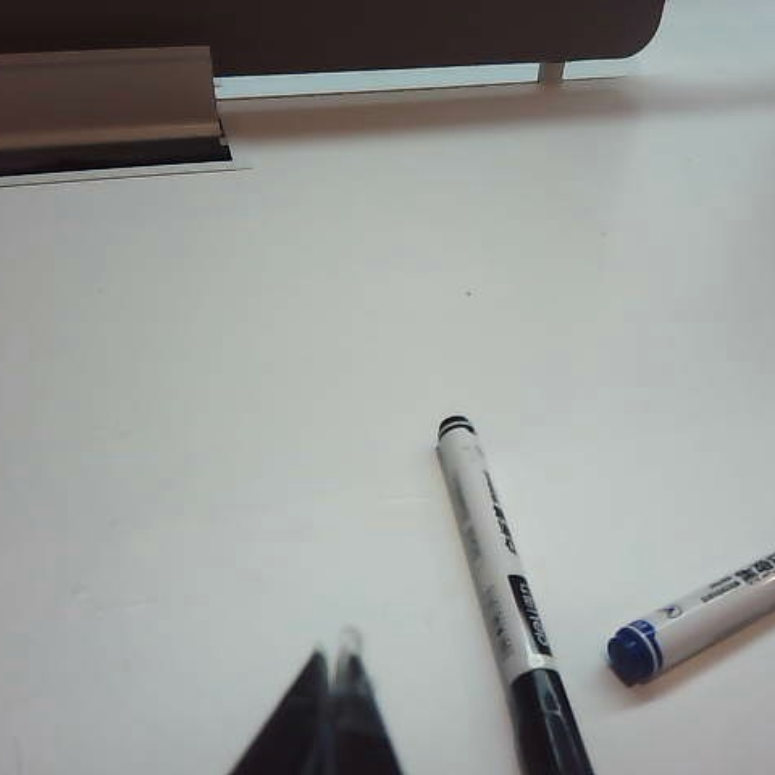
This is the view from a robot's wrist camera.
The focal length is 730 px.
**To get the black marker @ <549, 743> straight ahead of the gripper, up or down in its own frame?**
The gripper should go down.

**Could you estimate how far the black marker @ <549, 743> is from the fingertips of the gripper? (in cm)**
Distance is 11.9cm.

